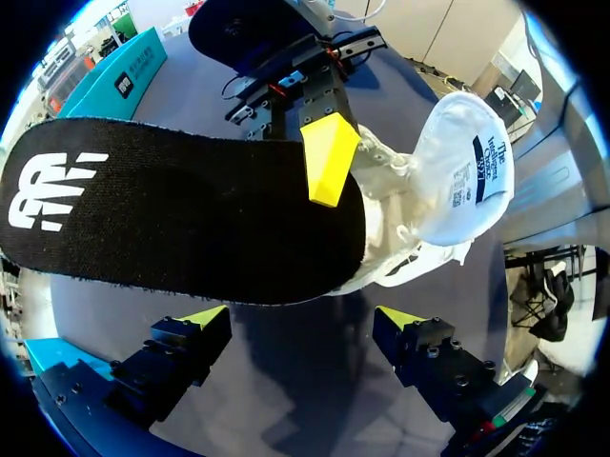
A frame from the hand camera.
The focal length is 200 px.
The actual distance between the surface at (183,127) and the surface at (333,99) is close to 28 cm.
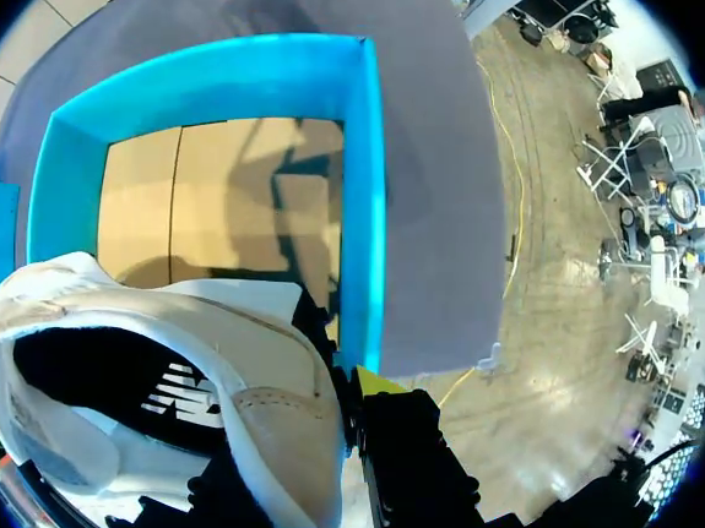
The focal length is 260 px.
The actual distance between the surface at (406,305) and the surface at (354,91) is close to 25 cm.
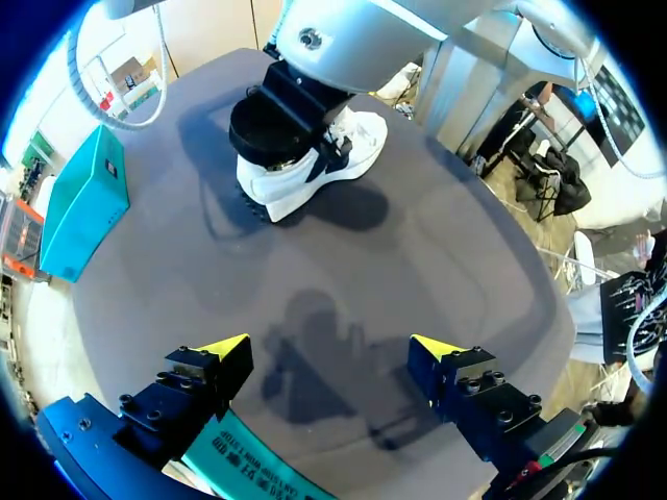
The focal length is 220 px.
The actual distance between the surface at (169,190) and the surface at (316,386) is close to 45 cm.
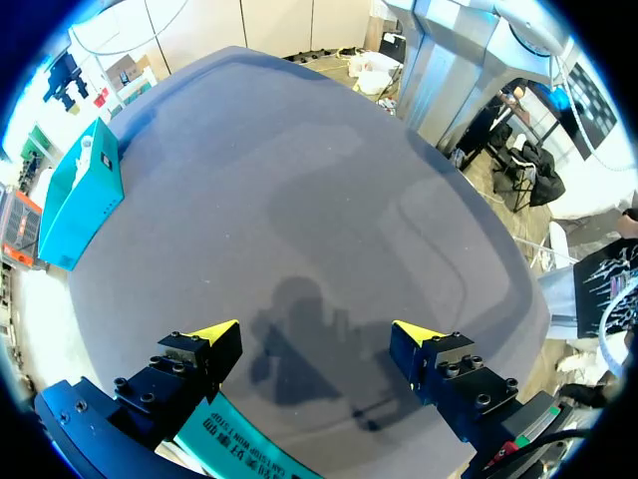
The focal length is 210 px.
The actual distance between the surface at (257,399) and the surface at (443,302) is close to 33 cm.
